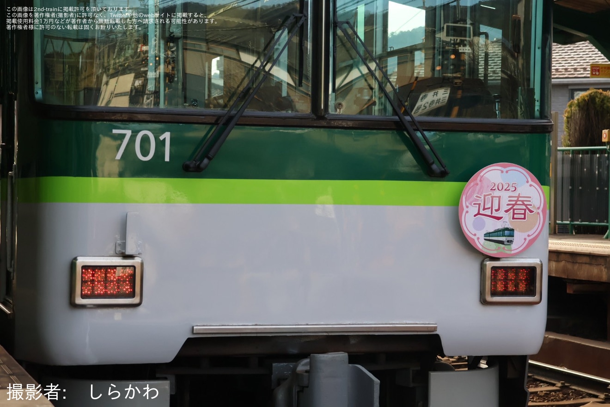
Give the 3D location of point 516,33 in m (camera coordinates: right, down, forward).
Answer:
(0.98, -0.78, 8.10)

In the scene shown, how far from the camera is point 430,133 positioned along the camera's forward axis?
7742mm

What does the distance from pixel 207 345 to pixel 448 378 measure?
1.20 m

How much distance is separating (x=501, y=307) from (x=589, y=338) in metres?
8.88

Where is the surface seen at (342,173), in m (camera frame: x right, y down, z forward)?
(0.16, -0.13, 7.52)

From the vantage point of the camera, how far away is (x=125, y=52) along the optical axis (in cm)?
721

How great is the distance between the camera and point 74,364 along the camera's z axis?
280 inches

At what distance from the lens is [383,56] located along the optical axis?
7730mm

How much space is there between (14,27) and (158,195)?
40.2 inches

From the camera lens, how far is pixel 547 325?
55.3 feet

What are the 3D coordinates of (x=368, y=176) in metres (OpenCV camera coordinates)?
(0.27, -0.12, 7.59)

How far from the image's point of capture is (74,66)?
7.11 metres

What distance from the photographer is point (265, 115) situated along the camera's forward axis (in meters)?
7.37

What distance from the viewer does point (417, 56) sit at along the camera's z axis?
7.86 metres

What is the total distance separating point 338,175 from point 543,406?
497cm

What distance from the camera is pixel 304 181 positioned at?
7.44 meters

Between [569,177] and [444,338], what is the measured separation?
15.0 m

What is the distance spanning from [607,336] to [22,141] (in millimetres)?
9055
